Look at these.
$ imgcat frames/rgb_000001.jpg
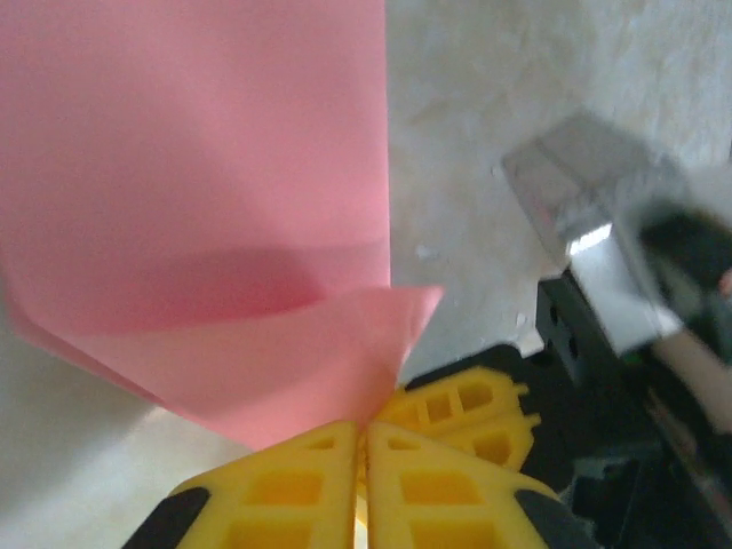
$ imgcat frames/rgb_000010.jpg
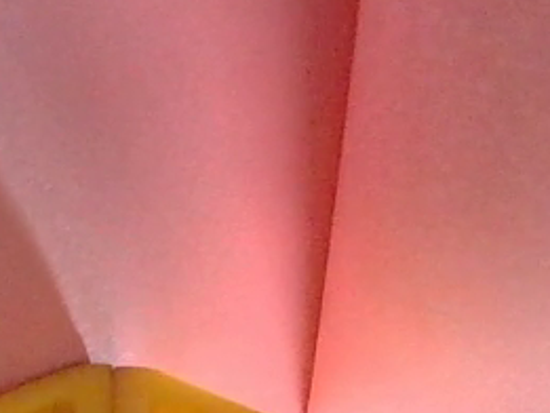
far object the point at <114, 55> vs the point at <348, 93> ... the point at <348, 93>
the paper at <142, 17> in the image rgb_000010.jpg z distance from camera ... 7.6 cm
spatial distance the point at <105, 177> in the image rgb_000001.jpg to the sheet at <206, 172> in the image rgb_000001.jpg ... 2.1 cm
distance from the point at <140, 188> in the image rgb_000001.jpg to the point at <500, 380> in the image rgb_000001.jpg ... 10.7 cm
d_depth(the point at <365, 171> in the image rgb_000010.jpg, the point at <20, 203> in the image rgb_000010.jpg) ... 2.5 cm
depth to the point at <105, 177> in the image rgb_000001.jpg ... 8.9 cm
